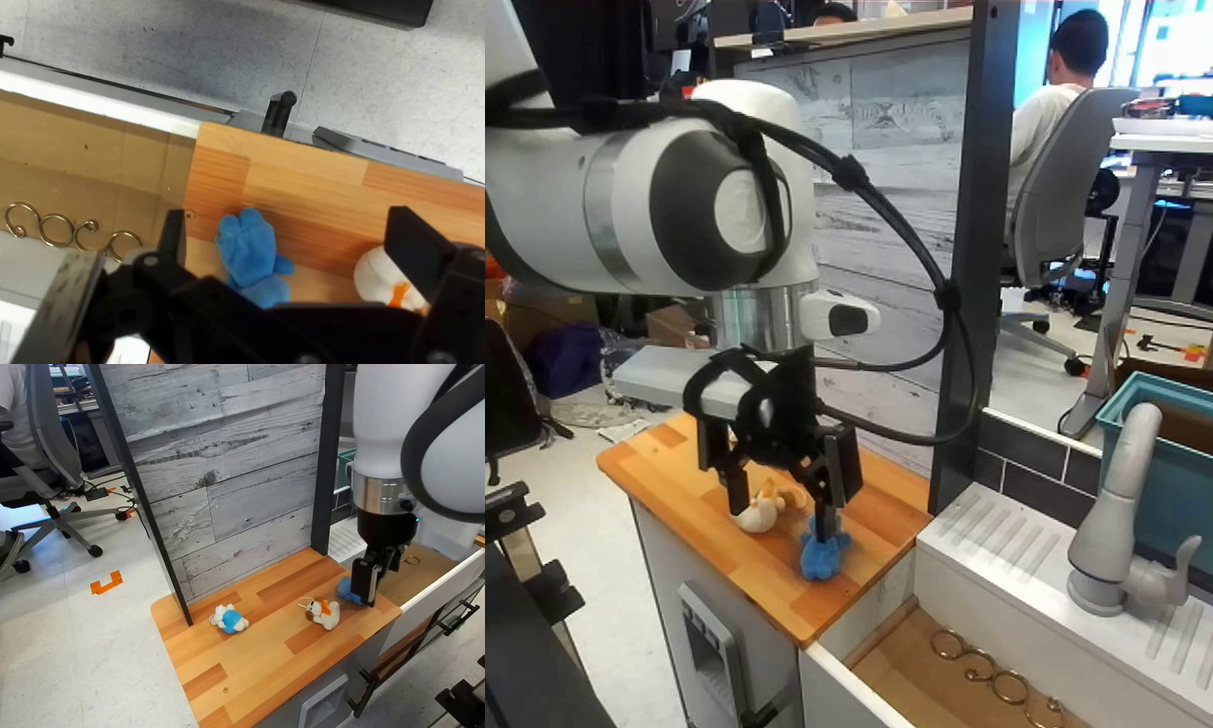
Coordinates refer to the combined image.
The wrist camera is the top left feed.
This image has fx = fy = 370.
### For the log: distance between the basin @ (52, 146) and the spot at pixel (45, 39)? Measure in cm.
It's about 61 cm.

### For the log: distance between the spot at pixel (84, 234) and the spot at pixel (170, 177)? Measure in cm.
It's about 11 cm.

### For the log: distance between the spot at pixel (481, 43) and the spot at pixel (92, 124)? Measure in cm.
It's about 78 cm.

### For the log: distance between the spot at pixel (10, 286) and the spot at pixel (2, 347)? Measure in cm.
It's about 4 cm.

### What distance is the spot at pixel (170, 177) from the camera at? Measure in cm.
Approximately 34 cm.

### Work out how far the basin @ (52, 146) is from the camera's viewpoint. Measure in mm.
Roughly 333 mm from the viewpoint.

